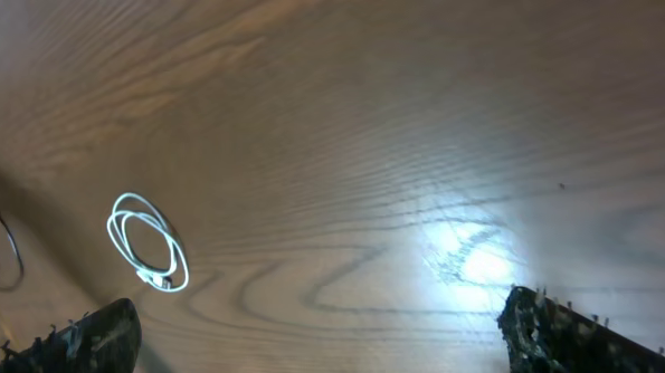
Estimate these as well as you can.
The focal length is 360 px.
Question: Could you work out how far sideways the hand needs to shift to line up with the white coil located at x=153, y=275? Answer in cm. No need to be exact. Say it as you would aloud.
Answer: left: twenty centimetres

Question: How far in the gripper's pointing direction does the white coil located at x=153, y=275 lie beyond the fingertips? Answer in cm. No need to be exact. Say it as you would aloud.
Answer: thirty centimetres

